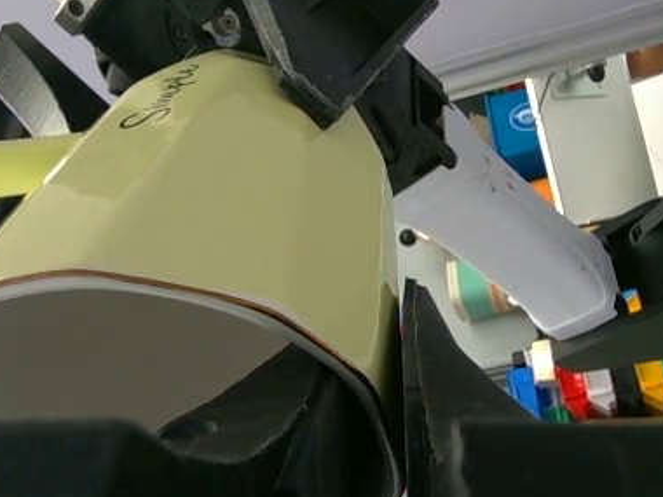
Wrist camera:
Prompt: Measure how much further back the spot at <424, 269> is relative to the spot at <529, 459>. [cm] Digits only.
Response: 297.8

Prompt: The spot at <621, 170> is how far from the spot at <541, 166>, in cm? Digits only.
Response: 188.9

Prompt: Distance from camera to the spot at <337, 360>: does it exceed 7.2cm? Yes or no?
Response: yes

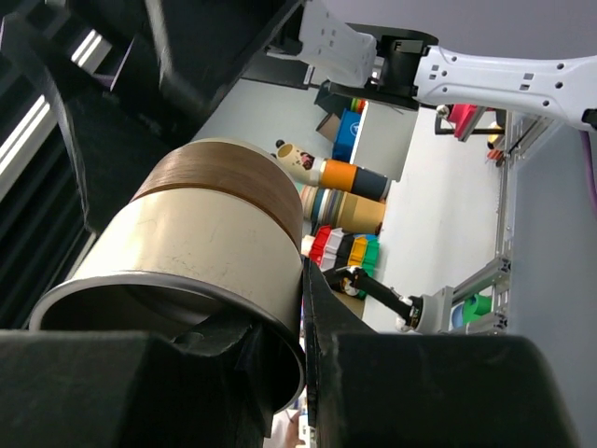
Prompt: Measure how much further back the spot at <567, 334> is relative to the spot at <199, 75>. [cm] Digits only.
Response: 42.2

Prompt: The spot at <381, 245> is how far from the spot at <567, 334>, in cm? Digits only.
Response: 192.6

Prompt: Distance from camera to the spot at <185, 123>: does it exceed 50cm? Yes or no?
Response: no

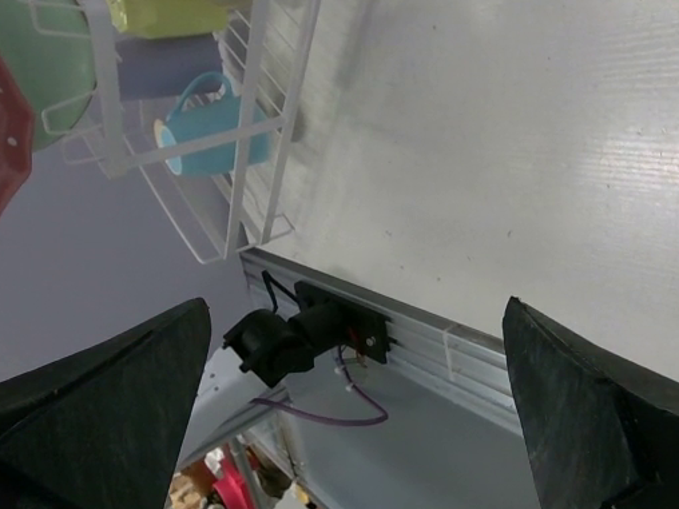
Prompt: Measure how much further back the spot at <284, 297> is relative to the spot at <177, 360>. [cm] Digits only.
Response: 72.5

Prompt: The spot at <284, 297> is how far from the spot at <186, 377>, in cm? Digits only.
Response: 72.2

Prompt: Distance from camera to the spot at <186, 377>: does it exceed 6cm? Yes or no?
Response: yes

